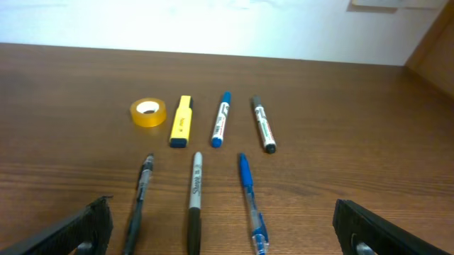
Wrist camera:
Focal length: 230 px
Input: open gripper how much for the yellow tape roll? Use centimeters. No need to be exact. Digits only.
Output: 5
Input: How far off is the yellow highlighter from whoever took this picture? Use centimeters. No need to be exact. Digits only.
Output: 37
Input: Now find how far the yellow highlighter at column 183, row 115 is from the blue-capped marker at column 221, row 120. Use centimeters. No need to be exact. Digits only.
Output: 6
Input: Where along the depth axis is the yellow tape roll, counting from the camera? Use centimeters. No need to be exact. Digits only.
Output: 38
